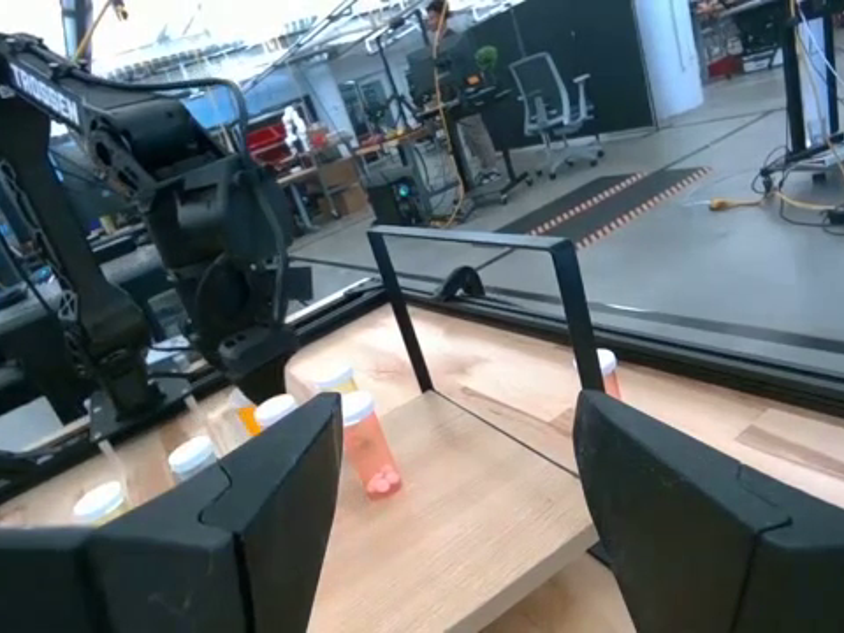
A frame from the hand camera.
Sweeping the white cap located at (102, 500) closer to the small red-filled bottle located at (368, 451): fingers go on which side of the white cap located at (102, 500), right or left, in the camera view?
A: right
B: left
B

If the camera were centred on the small red-filled bottle located at (368, 451) and should pan to centre the white cap located at (102, 500), which pan direction would be an error, right or left?
A: right
B: left
A

